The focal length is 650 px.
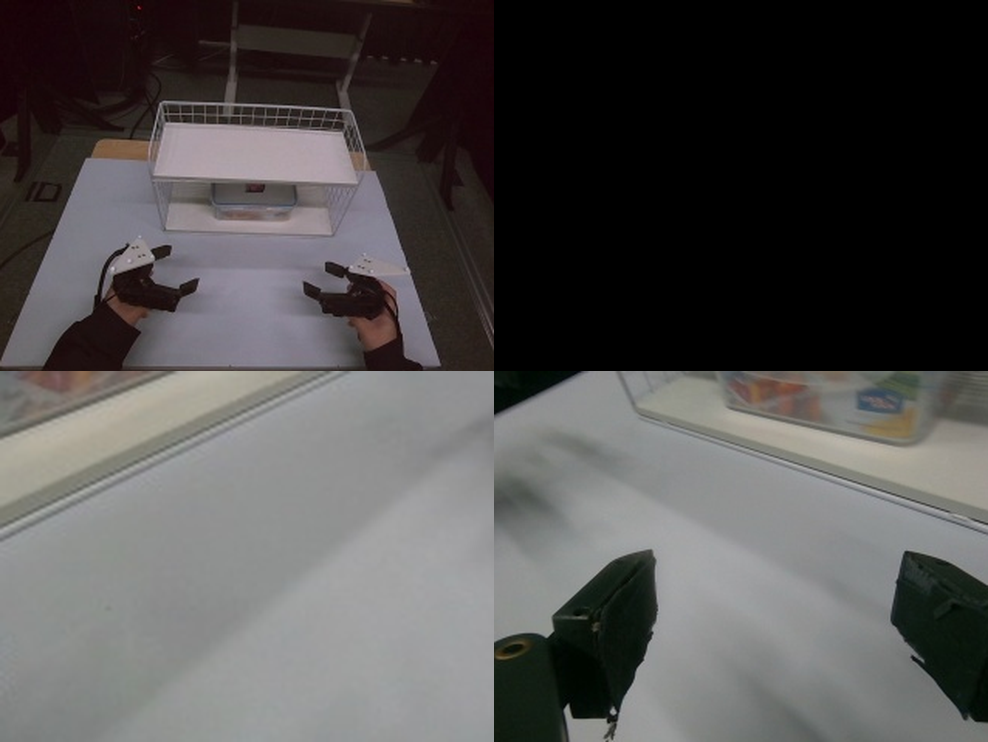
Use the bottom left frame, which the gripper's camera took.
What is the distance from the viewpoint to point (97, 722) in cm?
18.9

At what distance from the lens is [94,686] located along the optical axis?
0.649ft

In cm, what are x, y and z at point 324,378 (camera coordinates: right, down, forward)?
(4.4, -10.0, 36.1)

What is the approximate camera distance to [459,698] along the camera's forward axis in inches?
8.66

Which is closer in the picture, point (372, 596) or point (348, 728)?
point (348, 728)

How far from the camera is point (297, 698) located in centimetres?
20.8

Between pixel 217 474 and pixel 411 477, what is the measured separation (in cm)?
9.6

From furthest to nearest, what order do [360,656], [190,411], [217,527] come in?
[190,411] → [217,527] → [360,656]

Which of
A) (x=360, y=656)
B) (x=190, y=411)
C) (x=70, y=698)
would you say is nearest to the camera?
(x=70, y=698)

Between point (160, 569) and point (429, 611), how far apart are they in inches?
4.05

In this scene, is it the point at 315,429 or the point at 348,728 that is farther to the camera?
the point at 315,429

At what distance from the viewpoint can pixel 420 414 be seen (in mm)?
358

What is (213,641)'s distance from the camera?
0.718ft

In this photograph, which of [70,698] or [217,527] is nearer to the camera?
[70,698]

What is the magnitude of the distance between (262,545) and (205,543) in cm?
2.3

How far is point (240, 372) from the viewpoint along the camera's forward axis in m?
0.327

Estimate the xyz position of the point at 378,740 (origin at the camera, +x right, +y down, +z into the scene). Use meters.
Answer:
(0.041, 0.057, 0.202)

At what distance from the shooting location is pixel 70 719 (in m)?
0.188

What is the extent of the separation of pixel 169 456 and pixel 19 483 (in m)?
0.072

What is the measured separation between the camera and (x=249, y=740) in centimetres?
19.4

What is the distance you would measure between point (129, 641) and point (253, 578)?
0.054 m

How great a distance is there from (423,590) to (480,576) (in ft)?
0.099

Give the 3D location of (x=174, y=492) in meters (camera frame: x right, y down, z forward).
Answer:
(-0.030, -0.027, 0.271)
